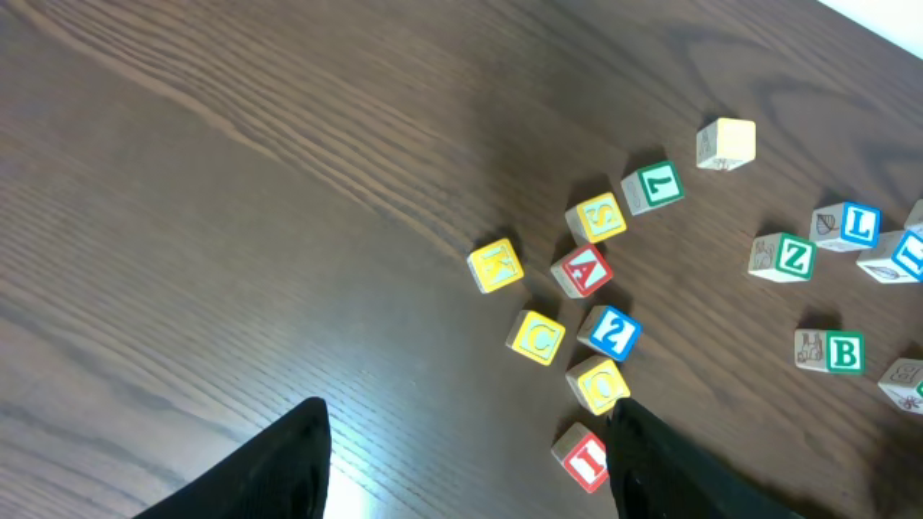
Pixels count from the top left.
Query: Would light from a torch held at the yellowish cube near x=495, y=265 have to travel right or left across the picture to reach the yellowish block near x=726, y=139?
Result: right
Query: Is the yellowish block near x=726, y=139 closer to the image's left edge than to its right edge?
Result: no
